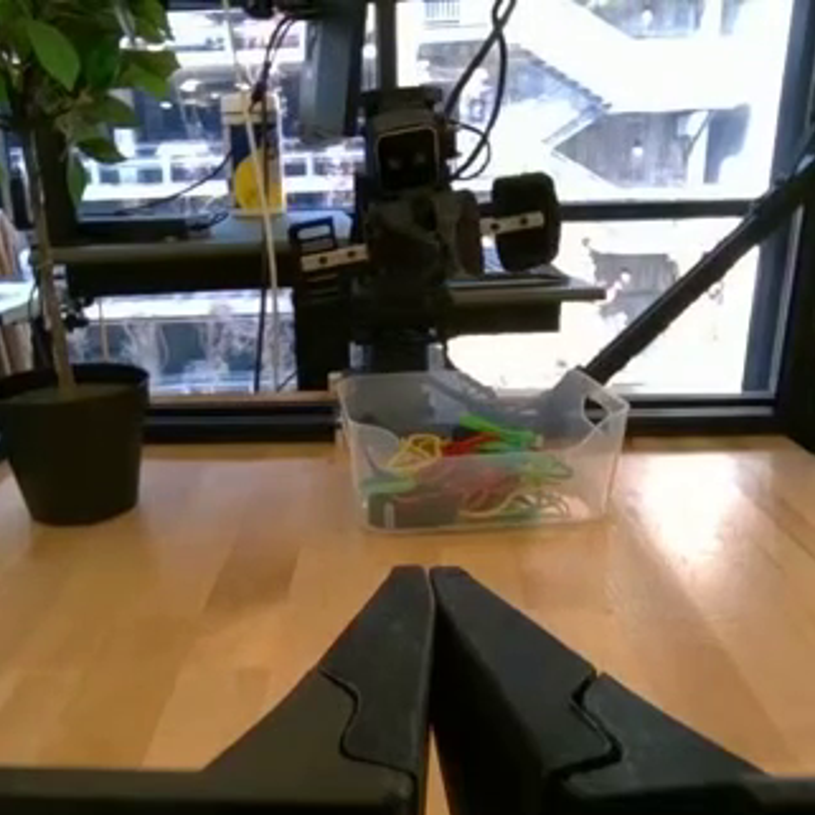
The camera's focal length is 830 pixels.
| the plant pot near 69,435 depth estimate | 0.573 m |
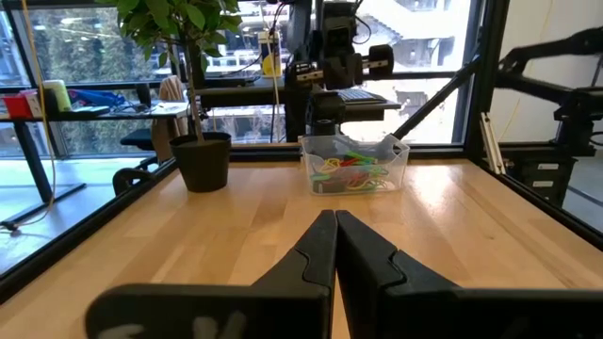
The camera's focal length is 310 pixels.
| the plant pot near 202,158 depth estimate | 0.572 m |
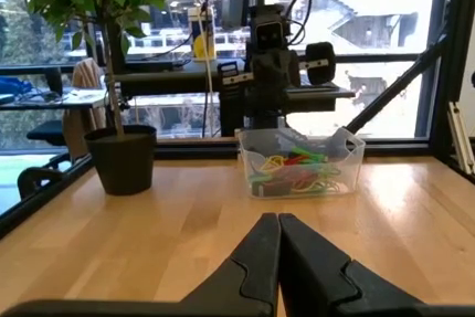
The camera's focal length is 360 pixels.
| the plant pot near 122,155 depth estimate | 0.572 m |
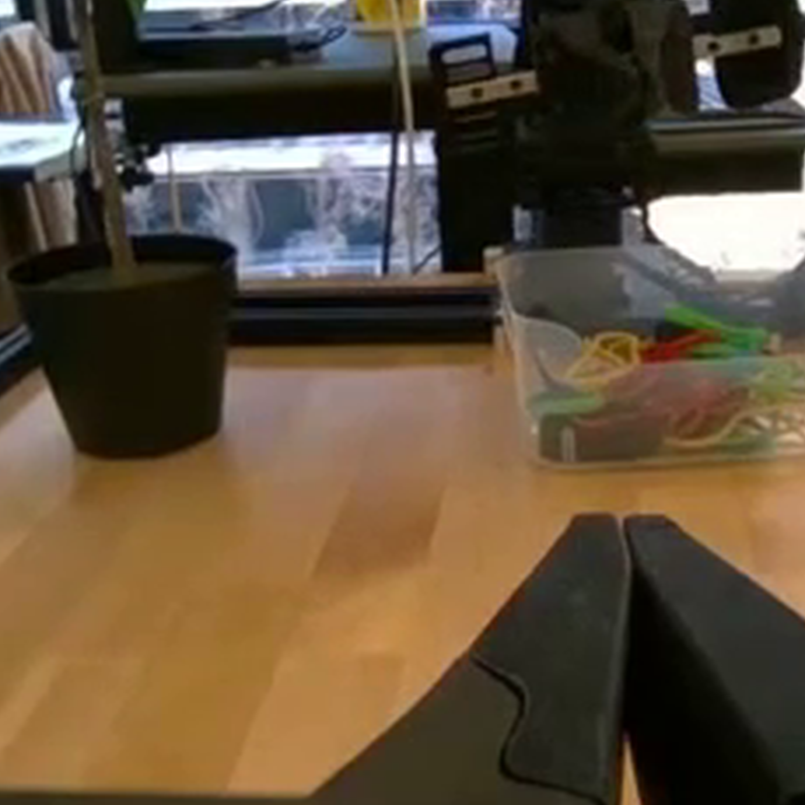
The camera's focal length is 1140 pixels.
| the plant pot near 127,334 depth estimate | 0.573 m |
